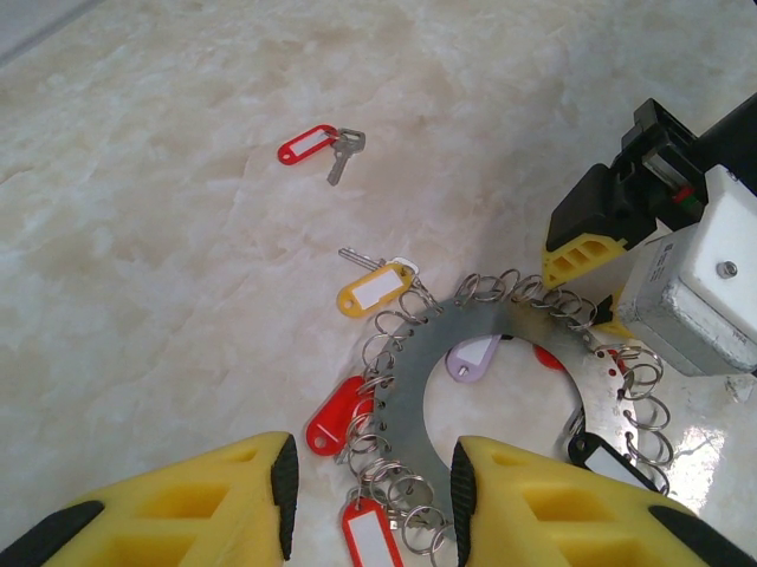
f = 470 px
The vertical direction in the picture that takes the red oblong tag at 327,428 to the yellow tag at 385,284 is up.
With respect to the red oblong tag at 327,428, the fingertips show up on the right side of the frame.
